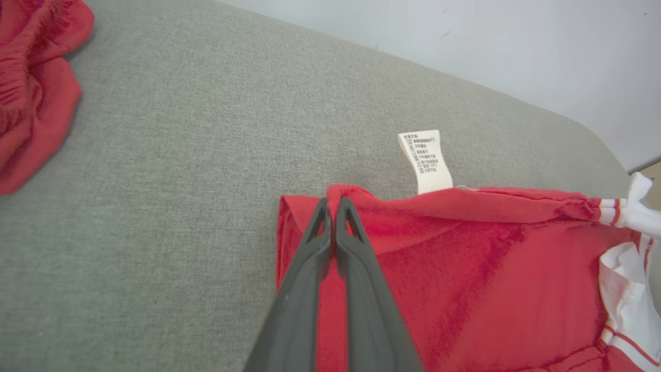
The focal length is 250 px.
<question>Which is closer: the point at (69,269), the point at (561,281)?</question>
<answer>The point at (69,269).</answer>
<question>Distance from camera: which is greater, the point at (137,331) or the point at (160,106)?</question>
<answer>The point at (160,106).</answer>
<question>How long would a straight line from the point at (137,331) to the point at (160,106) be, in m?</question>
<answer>0.132 meters.</answer>
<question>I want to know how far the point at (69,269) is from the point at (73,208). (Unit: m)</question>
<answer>0.030 meters.</answer>
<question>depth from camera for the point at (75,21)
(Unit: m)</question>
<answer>0.159 meters.</answer>
